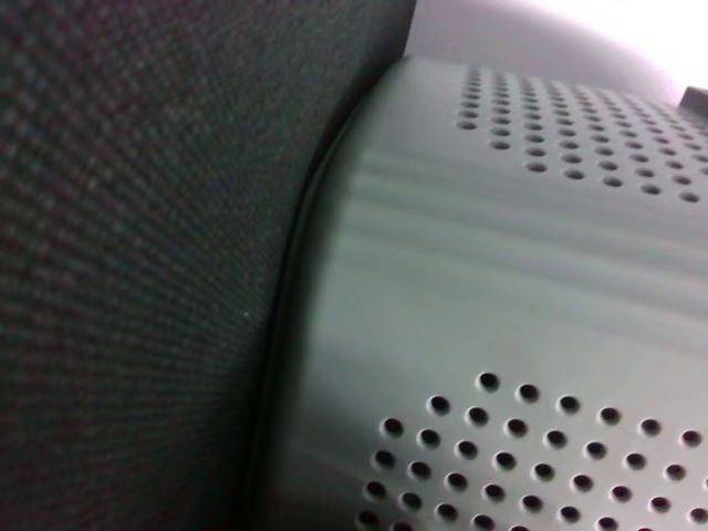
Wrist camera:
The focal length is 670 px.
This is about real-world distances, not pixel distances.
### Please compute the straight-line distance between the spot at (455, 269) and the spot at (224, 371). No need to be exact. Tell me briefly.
About 6 centimetres apart.

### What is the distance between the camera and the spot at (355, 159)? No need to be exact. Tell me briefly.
I'd say 17 centimetres.

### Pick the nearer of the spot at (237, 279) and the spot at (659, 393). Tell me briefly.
The spot at (237, 279).

